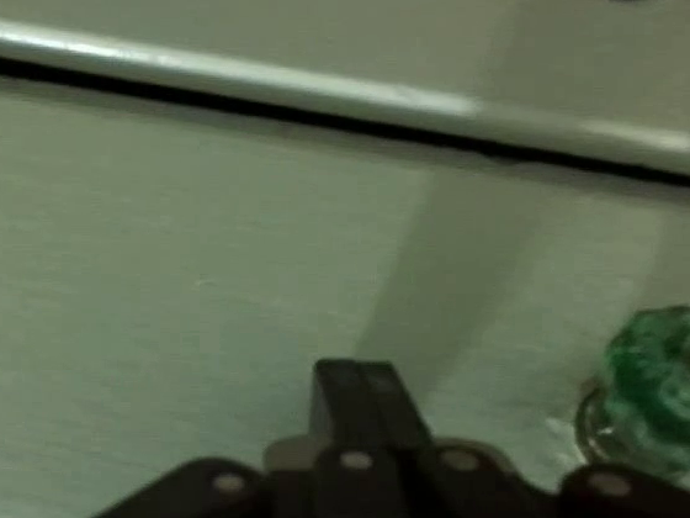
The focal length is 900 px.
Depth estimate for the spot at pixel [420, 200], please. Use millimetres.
221
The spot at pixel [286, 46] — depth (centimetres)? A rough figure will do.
23
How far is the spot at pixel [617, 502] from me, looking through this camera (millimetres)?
122
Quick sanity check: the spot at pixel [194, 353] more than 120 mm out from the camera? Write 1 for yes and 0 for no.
1
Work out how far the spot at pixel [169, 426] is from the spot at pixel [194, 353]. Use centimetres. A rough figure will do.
2
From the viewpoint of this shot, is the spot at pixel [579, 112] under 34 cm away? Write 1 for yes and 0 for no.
1
